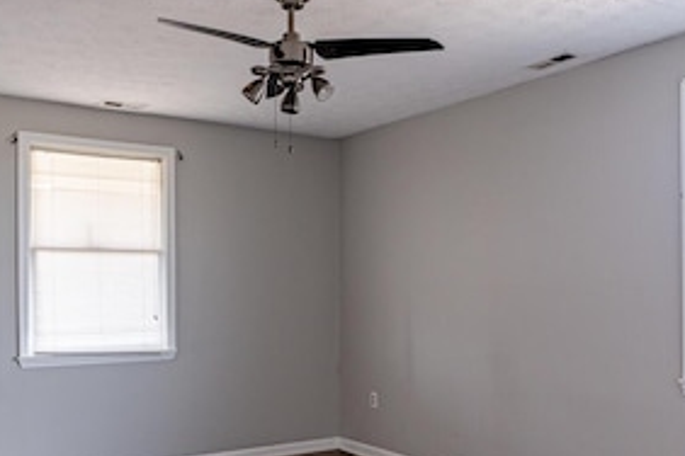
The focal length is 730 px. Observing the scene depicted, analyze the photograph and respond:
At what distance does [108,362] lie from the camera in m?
4.82

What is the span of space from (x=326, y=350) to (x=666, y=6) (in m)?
3.54

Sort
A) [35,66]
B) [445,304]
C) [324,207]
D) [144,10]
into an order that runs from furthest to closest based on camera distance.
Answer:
[324,207] → [445,304] → [35,66] → [144,10]

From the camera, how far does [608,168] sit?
404 centimetres

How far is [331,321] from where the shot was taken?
19.6 ft

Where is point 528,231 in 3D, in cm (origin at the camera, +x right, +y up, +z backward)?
(110, -4, -447)

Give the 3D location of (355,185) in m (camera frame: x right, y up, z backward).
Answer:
(0.09, 0.32, -5.92)

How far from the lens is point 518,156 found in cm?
458

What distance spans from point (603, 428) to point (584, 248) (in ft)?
3.24

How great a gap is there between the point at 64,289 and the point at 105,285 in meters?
0.28

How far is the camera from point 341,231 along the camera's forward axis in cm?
604

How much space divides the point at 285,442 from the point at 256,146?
2.33m

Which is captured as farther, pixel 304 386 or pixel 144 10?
pixel 304 386

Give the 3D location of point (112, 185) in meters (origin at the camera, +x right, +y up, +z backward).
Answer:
(-1.60, 0.28, -4.97)

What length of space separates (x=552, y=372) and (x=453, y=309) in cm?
89

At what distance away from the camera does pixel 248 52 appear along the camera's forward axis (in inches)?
153

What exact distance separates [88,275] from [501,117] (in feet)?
9.51

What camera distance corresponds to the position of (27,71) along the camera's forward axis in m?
4.07

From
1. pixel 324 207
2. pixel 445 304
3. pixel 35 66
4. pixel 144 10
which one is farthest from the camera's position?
pixel 324 207

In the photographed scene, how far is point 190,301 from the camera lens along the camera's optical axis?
5231mm

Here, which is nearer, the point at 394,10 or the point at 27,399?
the point at 394,10

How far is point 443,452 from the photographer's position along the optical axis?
4953 millimetres

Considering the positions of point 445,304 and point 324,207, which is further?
point 324,207
